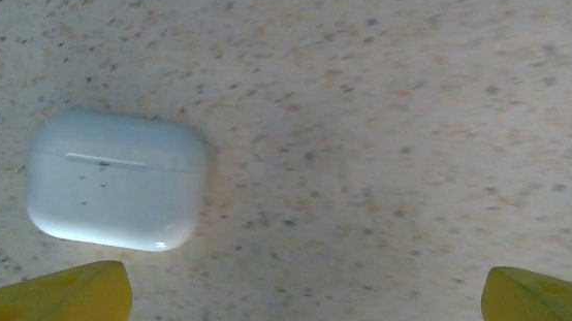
Question: The lid, length end to end? Report lengths in centimetres.
Answer: 5.4 cm

Question: How wide is the white charging case from the gripper's point of view? Report lengths in centimetres.
Answer: 5.8 cm

Question: In this picture, how far from the camera is the lid? Report lengths in centimetres.
Answer: 13.2 cm

